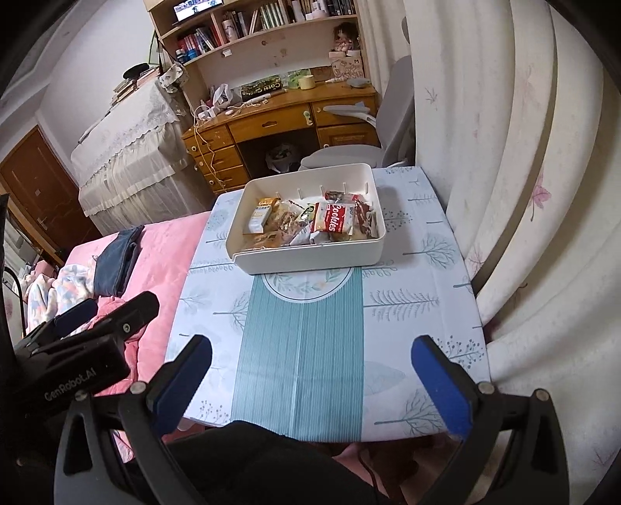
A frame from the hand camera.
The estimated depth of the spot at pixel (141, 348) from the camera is 61.9 centimetres.
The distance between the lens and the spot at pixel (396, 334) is 38.3 centimetres.
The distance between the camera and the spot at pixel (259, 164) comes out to 157.7 centimetres.
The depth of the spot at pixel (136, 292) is 77.7 centimetres.
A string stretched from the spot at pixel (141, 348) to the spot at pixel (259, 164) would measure 141.5 centimetres.
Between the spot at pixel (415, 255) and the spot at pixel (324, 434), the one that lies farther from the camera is the spot at pixel (415, 255).
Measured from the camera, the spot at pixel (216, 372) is 40.6 centimetres away.
